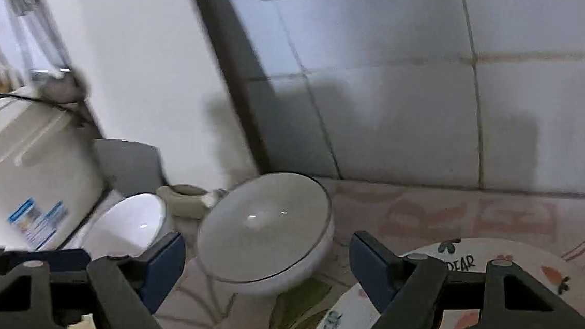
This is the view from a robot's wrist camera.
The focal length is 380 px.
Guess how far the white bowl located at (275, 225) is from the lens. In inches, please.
approximately 13.1 in
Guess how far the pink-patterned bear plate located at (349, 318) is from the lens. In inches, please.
approximately 8.7 in
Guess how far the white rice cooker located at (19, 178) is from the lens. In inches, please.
approximately 17.5 in
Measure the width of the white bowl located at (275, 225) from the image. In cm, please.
approximately 11.4 cm
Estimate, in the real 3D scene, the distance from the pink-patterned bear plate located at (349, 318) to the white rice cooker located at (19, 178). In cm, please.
approximately 45.1 cm
